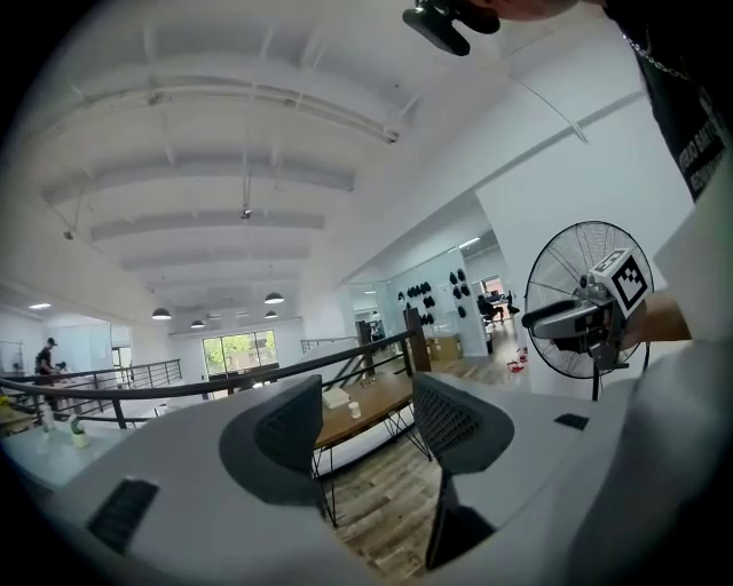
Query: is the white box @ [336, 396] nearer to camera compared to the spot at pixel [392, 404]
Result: no
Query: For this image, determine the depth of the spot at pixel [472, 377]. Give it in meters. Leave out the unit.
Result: 2.35
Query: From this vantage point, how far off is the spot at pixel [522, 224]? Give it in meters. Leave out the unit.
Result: 1.04
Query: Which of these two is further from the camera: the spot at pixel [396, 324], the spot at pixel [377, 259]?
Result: spot at pixel [396, 324]
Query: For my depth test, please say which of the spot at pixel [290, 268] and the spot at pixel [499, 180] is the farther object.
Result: spot at pixel [290, 268]
